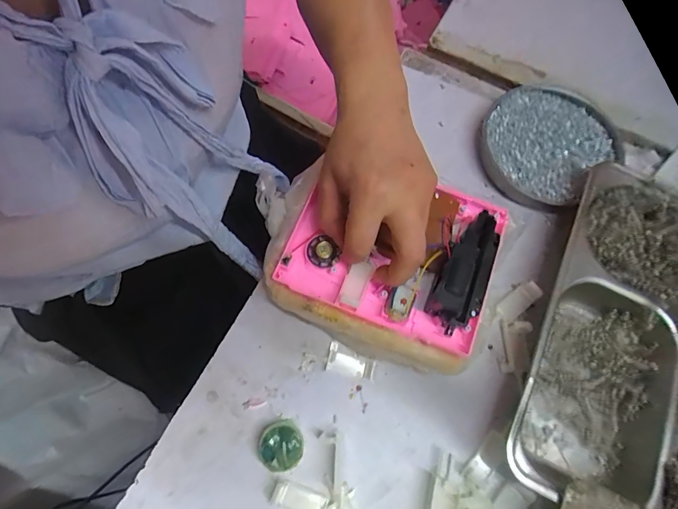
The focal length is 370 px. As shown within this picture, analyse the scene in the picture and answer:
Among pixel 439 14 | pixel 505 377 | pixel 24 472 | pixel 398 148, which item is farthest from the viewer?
pixel 439 14

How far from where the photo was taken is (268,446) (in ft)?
0.905

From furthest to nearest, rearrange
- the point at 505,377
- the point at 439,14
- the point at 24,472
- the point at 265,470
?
1. the point at 439,14
2. the point at 24,472
3. the point at 505,377
4. the point at 265,470

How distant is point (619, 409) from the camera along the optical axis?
295mm

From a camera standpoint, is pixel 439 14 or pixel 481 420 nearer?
pixel 481 420

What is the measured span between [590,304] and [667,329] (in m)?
0.055

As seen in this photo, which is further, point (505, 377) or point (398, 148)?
point (505, 377)

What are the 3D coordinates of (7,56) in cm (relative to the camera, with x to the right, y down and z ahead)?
(-14.2, -8.4, 15.9)

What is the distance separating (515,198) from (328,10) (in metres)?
0.237

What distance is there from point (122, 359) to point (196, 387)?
0.129m

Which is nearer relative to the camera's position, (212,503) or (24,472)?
(212,503)

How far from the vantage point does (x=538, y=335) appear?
1.004ft

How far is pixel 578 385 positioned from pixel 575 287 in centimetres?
7.9

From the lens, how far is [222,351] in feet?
1.026

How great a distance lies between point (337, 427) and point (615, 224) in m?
0.293

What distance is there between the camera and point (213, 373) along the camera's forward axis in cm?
30.6

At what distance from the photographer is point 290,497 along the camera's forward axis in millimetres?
279

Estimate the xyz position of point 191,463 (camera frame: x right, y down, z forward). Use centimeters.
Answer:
(-11.3, 15.9, 28.4)

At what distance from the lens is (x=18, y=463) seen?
0.635 m

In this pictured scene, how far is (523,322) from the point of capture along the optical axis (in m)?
0.315

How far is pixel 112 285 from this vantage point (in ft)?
1.162

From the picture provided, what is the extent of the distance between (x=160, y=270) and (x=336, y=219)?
219 mm

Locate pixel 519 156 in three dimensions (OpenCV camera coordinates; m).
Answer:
(0.181, -0.099, 0.376)
